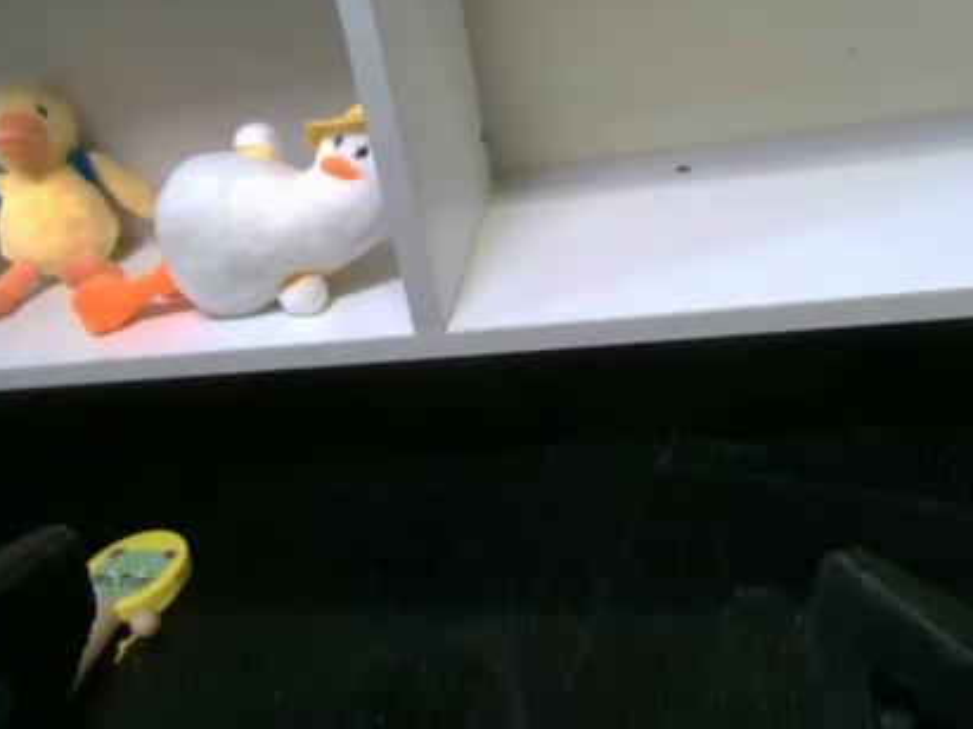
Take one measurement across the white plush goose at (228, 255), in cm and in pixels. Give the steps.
True size ≈ 7.4 cm
Edge pixels: (212, 154), (237, 313)
Size in the image = √((237 - 212)² + (313 - 154)²) = 161 px
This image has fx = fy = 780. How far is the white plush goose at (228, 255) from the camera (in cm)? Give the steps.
Depth = focal length × true size / size in the image = 780 × 7.4 / 161 = 35.9 cm
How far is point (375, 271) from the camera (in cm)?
38.5
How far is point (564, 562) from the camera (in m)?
0.317
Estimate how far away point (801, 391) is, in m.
0.382
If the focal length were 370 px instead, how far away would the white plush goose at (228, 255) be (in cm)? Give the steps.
Depth = focal length × true size / size in the image = 370 × 7.4 / 161 = 17.0 cm
